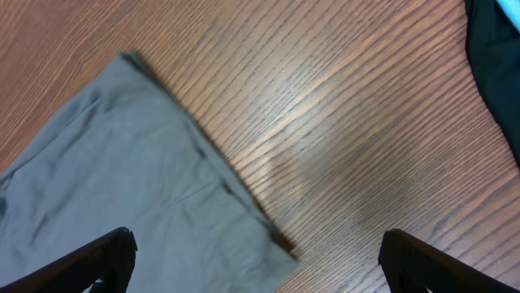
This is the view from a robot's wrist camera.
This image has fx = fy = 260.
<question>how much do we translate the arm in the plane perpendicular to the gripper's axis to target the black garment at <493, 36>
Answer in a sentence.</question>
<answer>To center the black garment at <493, 36> on the tool axis, the gripper moves 0.188 meters right and 0.064 meters up.</answer>
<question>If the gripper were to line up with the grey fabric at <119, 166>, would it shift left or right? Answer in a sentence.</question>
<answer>Horizontally, the grey fabric is offset from the gripper to the left.</answer>
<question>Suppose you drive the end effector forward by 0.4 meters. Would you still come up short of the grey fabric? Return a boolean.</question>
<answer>False</answer>
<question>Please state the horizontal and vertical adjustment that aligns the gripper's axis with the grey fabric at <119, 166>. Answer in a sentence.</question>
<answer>To line the gripper up with the grey fabric at <119, 166> in its own frame, it should move 0.161 meters left and 0.077 meters down.</answer>
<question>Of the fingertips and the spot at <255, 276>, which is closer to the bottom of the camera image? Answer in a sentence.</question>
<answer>The spot at <255, 276> is nearer the bottom of the camera image than the fingertips.</answer>
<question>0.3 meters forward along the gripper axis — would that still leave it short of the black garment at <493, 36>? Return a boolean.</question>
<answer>False</answer>
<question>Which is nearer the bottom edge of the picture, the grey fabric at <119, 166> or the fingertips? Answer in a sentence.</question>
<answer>The fingertips are nearer the bottom of the picture than the grey fabric at <119, 166>.</answer>
